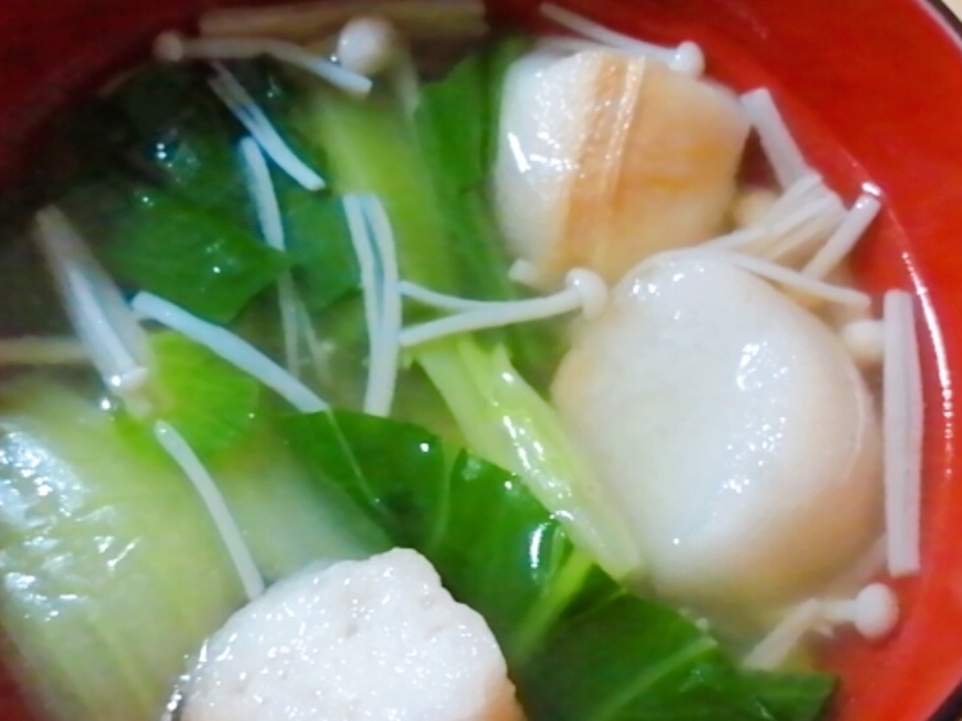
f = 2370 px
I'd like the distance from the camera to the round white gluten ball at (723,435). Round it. About 22 centimeters.
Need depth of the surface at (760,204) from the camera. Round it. About 24 centimeters.
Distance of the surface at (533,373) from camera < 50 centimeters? Yes.
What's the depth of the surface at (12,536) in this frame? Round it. About 22 centimeters.
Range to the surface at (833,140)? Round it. About 23 centimeters.
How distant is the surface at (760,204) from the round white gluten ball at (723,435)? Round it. About 3 centimeters.
